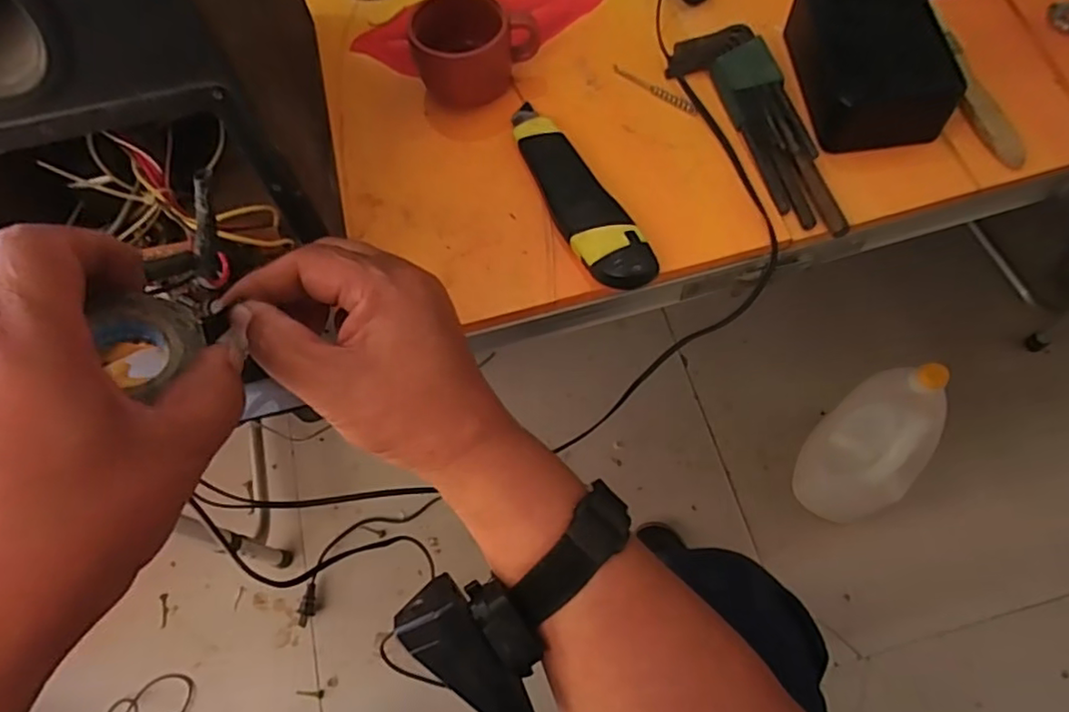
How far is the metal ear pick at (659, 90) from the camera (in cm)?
42.3
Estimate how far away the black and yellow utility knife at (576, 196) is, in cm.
38.2
